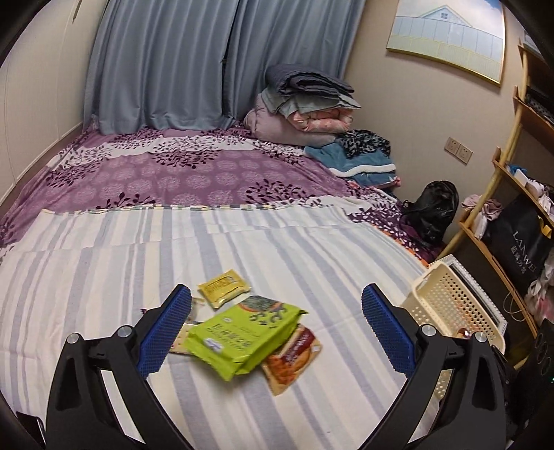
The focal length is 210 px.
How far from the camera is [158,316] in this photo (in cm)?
7.8

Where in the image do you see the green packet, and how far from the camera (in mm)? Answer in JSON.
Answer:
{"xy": [239, 341], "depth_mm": 201}

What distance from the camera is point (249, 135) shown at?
4.129 ft

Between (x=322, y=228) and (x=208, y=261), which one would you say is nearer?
(x=208, y=261)

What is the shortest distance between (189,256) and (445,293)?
1.860 ft

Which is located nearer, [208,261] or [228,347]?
[228,347]

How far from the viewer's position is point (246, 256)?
42.8cm

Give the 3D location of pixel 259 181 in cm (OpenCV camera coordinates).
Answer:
(-6.3, -18.6, 86.3)

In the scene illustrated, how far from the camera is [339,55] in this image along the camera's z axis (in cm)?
124.7

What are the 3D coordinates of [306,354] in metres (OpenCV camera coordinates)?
(0.043, 0.174, 0.251)

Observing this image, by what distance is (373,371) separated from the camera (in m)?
0.258

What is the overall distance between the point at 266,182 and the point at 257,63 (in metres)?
0.980

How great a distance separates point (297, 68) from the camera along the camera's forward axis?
1.048 metres

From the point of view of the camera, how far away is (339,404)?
8.32 inches

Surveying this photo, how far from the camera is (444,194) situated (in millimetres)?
783

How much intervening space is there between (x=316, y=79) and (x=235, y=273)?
3.851 feet

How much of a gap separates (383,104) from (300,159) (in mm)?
779

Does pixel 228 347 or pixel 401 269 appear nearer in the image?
pixel 228 347
